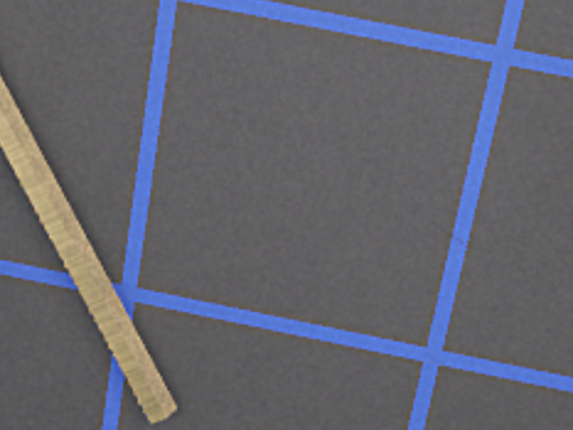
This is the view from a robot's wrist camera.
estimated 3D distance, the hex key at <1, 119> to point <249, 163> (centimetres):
3
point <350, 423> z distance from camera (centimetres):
16
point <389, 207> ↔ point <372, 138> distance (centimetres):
1
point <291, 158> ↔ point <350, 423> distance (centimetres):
4
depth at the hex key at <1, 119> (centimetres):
14
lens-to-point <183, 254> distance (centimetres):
15
